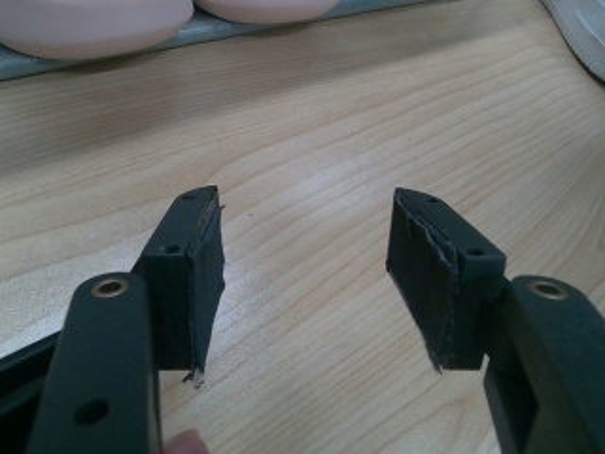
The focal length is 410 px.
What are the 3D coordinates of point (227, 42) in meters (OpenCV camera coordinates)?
(-0.039, -0.096, 0.212)

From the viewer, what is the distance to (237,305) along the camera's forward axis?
5.65 inches

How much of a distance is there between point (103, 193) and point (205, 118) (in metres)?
0.06

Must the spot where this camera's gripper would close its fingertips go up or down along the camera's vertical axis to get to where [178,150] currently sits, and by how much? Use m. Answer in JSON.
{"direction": "up", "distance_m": 0.027}

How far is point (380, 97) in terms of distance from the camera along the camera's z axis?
0.23m

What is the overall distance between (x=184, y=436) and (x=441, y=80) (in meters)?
0.25

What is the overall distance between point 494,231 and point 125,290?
18.8 cm

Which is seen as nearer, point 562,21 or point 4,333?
point 4,333

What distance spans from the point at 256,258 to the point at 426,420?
0.08 meters

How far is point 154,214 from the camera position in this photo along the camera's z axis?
0.490 ft

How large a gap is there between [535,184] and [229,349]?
20.2cm

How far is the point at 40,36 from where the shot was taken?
0.14 meters

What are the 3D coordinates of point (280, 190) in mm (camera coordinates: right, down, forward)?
(-10, -16, 176)

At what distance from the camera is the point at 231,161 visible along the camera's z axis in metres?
0.17

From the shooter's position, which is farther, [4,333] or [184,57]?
[184,57]

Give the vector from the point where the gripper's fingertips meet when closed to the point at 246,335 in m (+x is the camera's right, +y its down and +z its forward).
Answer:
(-0.018, 0.042, 0.032)

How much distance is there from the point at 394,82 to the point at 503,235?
4.22 inches

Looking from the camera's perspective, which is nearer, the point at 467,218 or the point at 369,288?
the point at 369,288

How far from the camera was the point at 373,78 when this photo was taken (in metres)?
0.24

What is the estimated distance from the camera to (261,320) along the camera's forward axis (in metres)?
0.14

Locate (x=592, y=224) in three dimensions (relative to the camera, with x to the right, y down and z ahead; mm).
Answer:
(166, -2, 243)

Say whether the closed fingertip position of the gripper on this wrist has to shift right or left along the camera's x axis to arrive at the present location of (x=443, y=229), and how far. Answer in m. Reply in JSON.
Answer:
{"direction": "right", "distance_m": 0.030}

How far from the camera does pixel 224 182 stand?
168 mm

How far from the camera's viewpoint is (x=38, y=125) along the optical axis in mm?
151

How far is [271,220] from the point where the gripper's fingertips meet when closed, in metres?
0.06

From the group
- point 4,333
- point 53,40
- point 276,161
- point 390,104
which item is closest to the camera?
point 4,333

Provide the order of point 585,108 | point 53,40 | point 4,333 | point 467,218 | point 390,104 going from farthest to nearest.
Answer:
point 585,108 → point 390,104 → point 467,218 → point 53,40 → point 4,333
